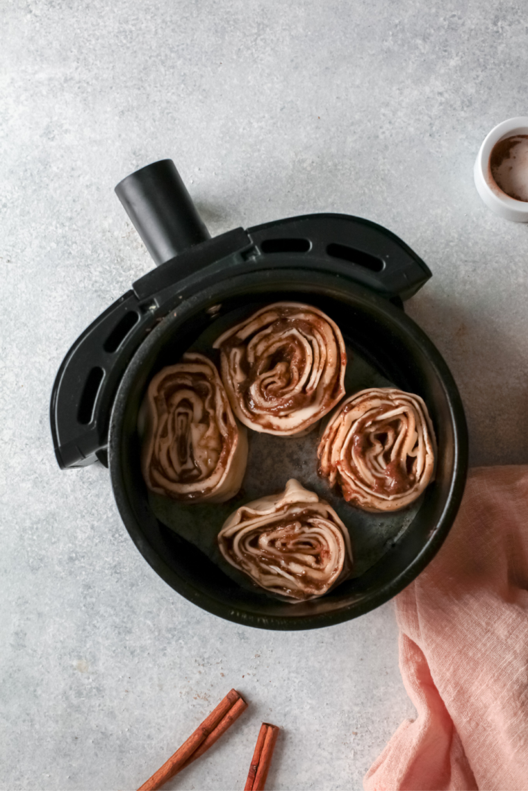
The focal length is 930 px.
What's the actual width across the slot vent on handle at pixel <89, 395>? Tell me briefly. Around 0.3 inches across.
teleop here, will the air fryer basket rim at pixel <305, 288> fit between the pads at 20 inches open? Write 1 for yes and 0 for no. 1
Would you mind estimating how wide the black plastic handle at pixel <162, 210> is? Tell me briefly. The black plastic handle at pixel <162, 210>: about 1.4 inches.
How long is the slot vent on handle at pixel <89, 395> from one end to the other? Tell me briefly. Probably 1.3 inches.
